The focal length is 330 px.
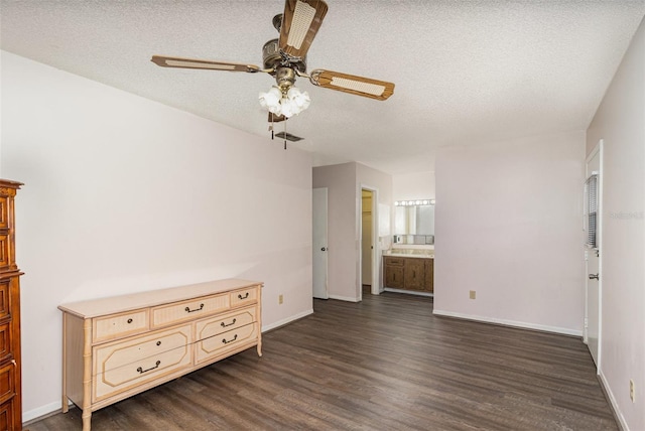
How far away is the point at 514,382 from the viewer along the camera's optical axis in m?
2.77

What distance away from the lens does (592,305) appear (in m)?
3.23

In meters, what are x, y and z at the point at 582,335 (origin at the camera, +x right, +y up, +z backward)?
(3.01, -1.40, -3.82)

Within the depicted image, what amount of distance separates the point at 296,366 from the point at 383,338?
1195mm

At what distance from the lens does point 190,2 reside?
5.49 feet

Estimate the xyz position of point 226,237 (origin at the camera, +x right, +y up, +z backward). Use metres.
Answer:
(-1.06, -0.24, -3.65)

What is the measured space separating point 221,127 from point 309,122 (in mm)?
972

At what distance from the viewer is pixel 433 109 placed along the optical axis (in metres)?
3.15

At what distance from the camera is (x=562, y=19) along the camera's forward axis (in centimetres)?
177

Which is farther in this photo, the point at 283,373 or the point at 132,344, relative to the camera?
the point at 283,373

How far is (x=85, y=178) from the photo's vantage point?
2529 millimetres

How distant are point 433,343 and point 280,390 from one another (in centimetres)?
186

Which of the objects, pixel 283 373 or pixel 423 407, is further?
pixel 283 373

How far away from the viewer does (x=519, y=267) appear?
13.8 ft

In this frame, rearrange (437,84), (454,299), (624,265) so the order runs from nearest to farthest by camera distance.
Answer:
(624,265) < (437,84) < (454,299)

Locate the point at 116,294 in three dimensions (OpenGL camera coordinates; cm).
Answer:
(-168, -64, -268)

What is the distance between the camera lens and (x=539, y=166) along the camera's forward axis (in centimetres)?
412

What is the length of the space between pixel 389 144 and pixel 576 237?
8.21 feet

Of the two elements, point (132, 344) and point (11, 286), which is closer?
point (11, 286)

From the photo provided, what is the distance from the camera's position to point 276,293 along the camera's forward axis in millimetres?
4328

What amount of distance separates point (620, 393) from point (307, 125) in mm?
3417

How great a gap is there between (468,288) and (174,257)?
377 centimetres

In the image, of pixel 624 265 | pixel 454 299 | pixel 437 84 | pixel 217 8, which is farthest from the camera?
pixel 454 299
